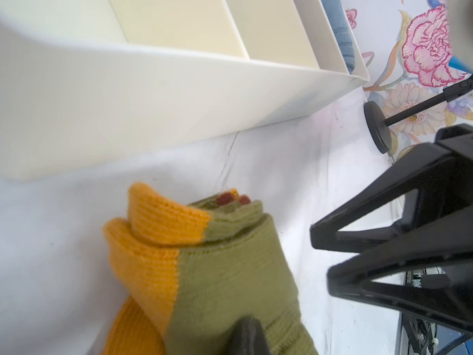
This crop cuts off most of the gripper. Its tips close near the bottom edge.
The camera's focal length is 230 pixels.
> Along the gripper's forward direction, how far do the fingertips have left to the white divided tray at <135, 100>? In centimeters, please. A rough figure will do. Say it as you would aloud.
one centimetre
> Compute the lateral displacement of the white divided tray at <135, 100> from the center of the fingertips. In centimeters, please. A rough figure will do. Say it as you would aloud.
left by three centimetres
> In the camera on the hand, the white divided tray at <135, 100> is how much up or down from the gripper center line? In centimeters, please. A rough figure will do. Say it as you would aloud.
up by eight centimetres
